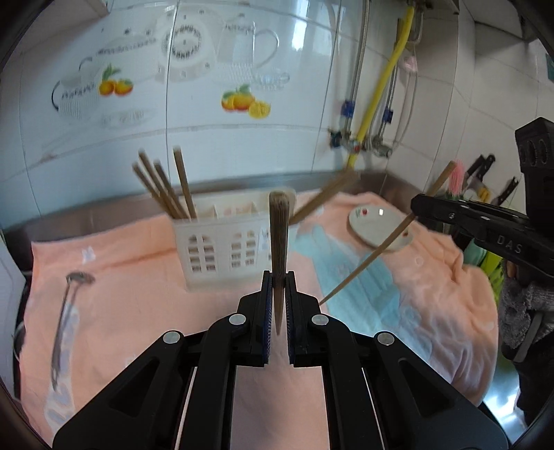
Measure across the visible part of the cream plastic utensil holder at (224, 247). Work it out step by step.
Real span ≈ 14.8 cm
Edges: (232, 192), (240, 282)
Span in pixels = √((240 − 232)² + (282 − 192)²) = 90 px
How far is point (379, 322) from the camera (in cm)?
30.9
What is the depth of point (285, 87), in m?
0.36
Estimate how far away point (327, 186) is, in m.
0.30
